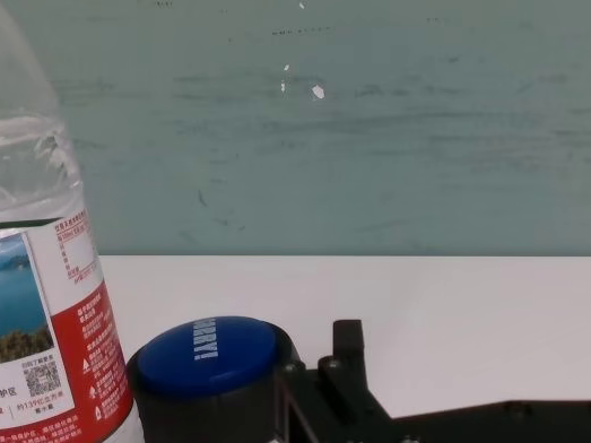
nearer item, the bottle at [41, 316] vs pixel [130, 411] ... the bottle at [41, 316]
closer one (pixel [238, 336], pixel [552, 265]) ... pixel [238, 336]
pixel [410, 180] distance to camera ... 48.8 cm
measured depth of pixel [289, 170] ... 51.5 cm
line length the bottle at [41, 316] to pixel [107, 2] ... 34.9 cm
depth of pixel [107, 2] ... 51.8 cm
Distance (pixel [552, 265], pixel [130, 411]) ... 30.5 cm
